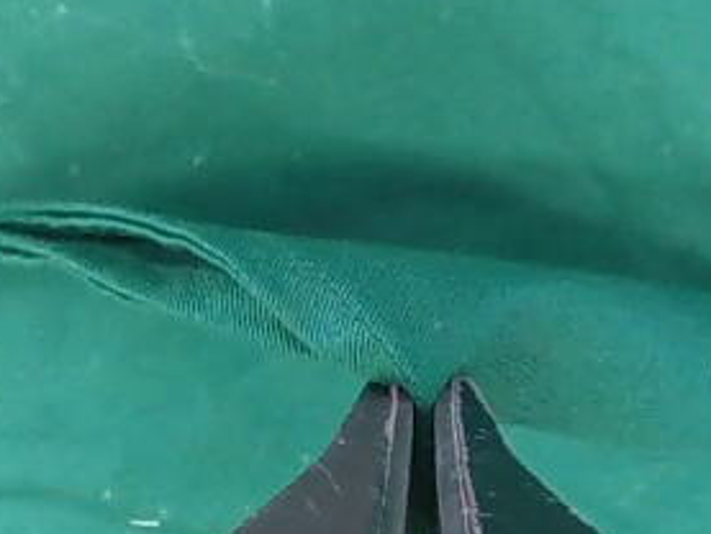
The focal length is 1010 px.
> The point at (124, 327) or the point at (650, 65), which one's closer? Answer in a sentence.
Comparing the point at (650, 65) and the point at (124, 327), the smaller distance from the camera belongs to the point at (650, 65).
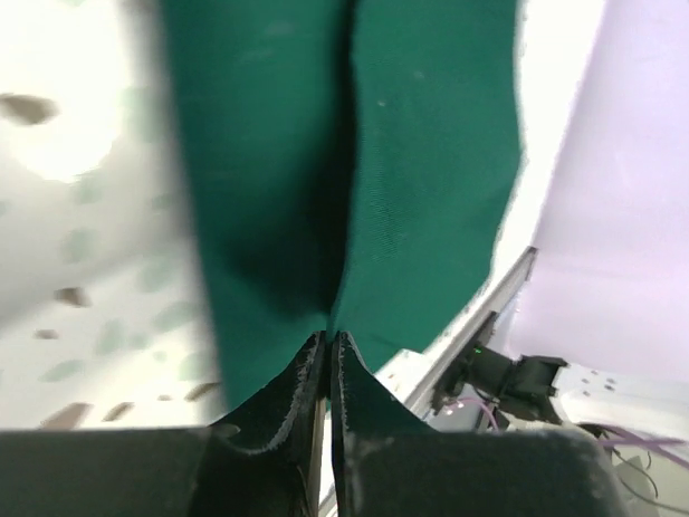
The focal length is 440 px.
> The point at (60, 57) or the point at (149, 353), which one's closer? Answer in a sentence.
Comparing the point at (149, 353) and the point at (60, 57), the smaller distance from the camera belongs to the point at (60, 57).
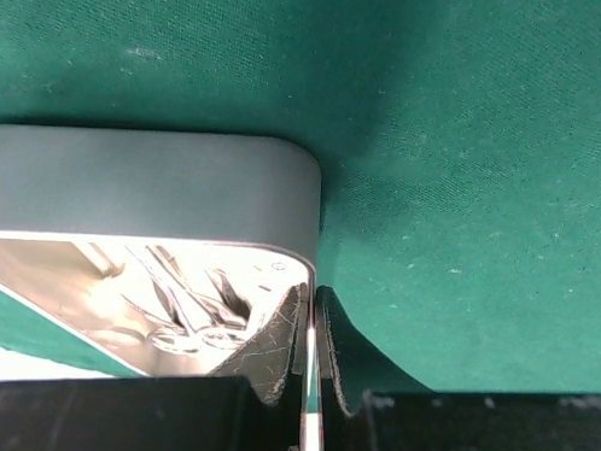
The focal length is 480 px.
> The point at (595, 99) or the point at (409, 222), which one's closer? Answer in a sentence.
Comparing the point at (409, 222) and the point at (595, 99), the smaller distance from the camera belongs to the point at (595, 99).
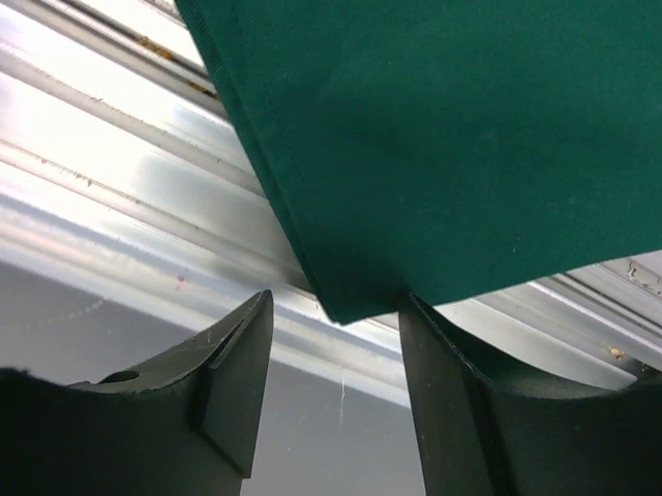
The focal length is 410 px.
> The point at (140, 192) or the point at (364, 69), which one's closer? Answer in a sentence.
Comparing the point at (364, 69) and the point at (140, 192), the smaller distance from the camera belongs to the point at (364, 69).
